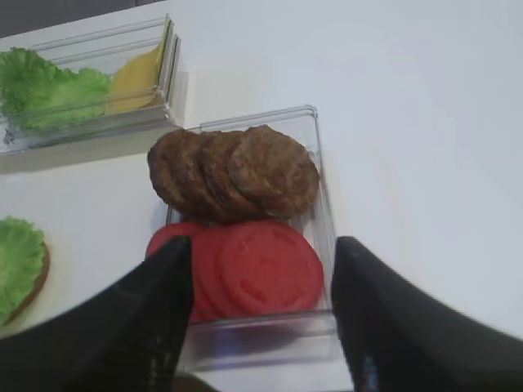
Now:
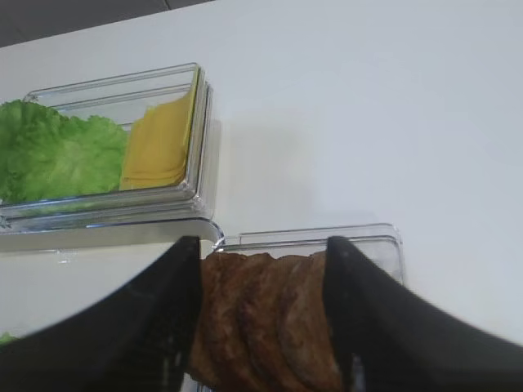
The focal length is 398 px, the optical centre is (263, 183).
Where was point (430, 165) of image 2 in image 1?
[345, 85]
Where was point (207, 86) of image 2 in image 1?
[177, 37]
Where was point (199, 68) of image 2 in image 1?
[170, 20]
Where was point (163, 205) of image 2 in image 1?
[141, 112]
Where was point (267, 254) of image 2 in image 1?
[220, 131]
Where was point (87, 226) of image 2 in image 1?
[80, 139]
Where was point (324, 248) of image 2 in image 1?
[262, 123]
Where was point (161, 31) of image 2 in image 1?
[139, 17]
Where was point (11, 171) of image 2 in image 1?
[16, 98]
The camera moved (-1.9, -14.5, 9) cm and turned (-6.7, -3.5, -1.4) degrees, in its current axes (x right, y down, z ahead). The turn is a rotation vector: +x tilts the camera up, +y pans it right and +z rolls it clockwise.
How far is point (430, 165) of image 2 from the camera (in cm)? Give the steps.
Match in image 1: (345, 85)
Lens distortion: small
Without the rotation = (345, 85) rotated by (6.7, 3.5, 1.4) degrees = (377, 34)
Disparity in y = 34 - 165 = -131 px
Pixels from centre = 34 - 183 = -149 px
Depth = (focal length × move down - pixels from centre × move ahead) / disparity = (398 × (-14.5) - (-149) × 9) / (-131) = (-5771 - (-1341)) / (-131) = -4430 / (-131) = 33.8 cm
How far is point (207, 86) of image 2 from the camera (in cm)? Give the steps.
Match in image 1: (177, 37)
Lens distortion: small
Without the rotation = (177, 37) rotated by (6.7, 3.5, 1.4) degrees = (203, -18)
Disparity in y = -18 - 86 = -104 px
Pixels from centre = -18 - 183 = -201 px
Depth = (focal length × move down - pixels from centre × move ahead) / disparity = (398 × (-14.5) - (-201) × 9) / (-104) = (-5771 - (-1809)) / (-104) = -3962 / (-104) = 38.1 cm
